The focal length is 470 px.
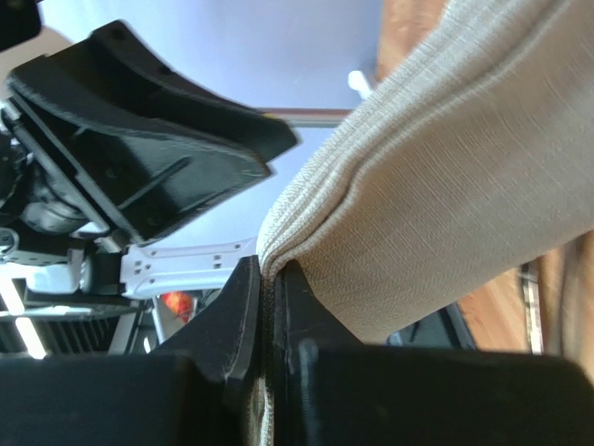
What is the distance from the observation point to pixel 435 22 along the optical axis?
430 mm

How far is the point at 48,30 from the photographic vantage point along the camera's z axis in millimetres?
240

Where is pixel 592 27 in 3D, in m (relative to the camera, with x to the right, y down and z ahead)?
(0.070, -0.046, 0.113)

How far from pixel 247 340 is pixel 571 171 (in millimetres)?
98

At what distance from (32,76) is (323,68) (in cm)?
57.9

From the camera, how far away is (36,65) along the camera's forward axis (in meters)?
0.204

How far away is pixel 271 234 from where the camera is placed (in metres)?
0.131

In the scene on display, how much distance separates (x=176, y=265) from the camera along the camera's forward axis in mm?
622

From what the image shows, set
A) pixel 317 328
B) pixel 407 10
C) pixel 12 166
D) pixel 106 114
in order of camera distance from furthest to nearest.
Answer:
pixel 407 10 > pixel 12 166 > pixel 106 114 > pixel 317 328

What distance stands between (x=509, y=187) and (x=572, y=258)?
0.471 feet

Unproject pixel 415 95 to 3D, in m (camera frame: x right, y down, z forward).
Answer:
(0.029, -0.032, 0.118)

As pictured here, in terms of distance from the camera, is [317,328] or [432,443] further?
[317,328]

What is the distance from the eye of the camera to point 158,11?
2.117 feet

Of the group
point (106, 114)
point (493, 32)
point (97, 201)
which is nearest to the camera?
point (493, 32)

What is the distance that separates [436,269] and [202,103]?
0.133 metres

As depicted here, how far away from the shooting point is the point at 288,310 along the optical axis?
97 millimetres

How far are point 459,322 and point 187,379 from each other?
16.21 inches

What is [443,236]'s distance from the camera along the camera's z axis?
136 mm

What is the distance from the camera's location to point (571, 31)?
112 mm

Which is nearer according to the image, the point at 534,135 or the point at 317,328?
the point at 317,328

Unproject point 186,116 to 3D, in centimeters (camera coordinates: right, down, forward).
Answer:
(-5.3, -5.1, 22.0)

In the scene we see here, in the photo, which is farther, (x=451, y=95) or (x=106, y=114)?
(x=106, y=114)

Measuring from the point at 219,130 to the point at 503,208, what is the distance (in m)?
0.131
